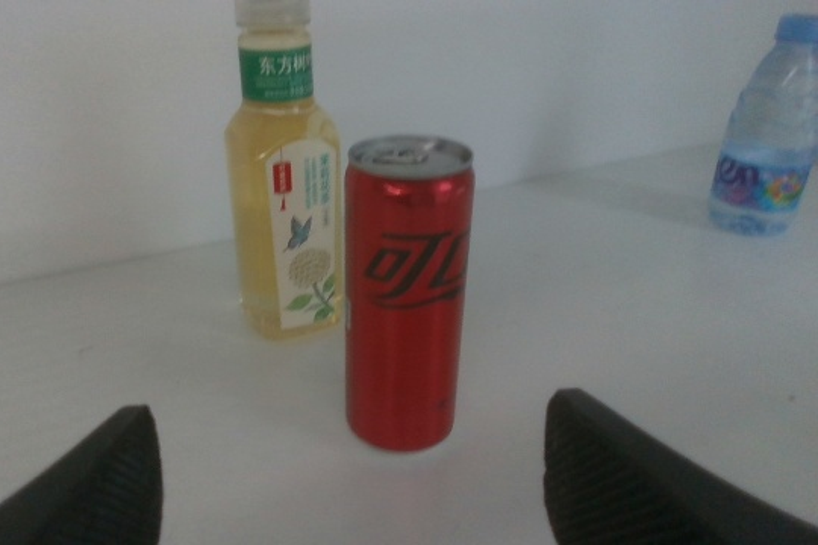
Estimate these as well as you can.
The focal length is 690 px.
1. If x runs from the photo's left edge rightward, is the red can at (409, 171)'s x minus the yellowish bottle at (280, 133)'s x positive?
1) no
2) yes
2
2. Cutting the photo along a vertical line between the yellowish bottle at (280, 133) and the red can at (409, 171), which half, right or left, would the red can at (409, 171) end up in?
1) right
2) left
1
